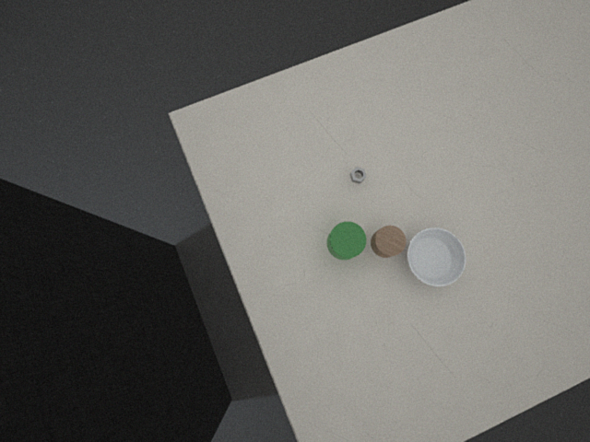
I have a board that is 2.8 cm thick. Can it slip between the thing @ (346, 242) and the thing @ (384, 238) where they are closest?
No
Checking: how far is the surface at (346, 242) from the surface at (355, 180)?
9.5 cm
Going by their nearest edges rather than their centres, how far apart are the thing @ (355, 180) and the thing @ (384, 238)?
6.9 cm
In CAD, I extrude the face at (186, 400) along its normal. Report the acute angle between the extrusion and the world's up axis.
90°
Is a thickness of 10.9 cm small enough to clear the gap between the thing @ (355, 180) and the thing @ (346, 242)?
No
